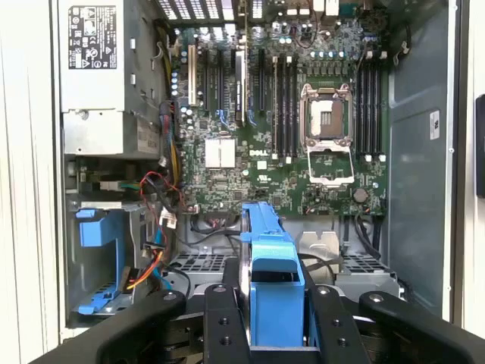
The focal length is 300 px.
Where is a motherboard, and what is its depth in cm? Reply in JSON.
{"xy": [282, 101], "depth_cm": 44.0}
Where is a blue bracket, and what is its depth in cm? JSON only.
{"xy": [276, 301], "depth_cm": 11.0}
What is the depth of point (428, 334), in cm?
8.8
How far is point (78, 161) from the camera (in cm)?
33.1
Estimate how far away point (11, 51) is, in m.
0.47
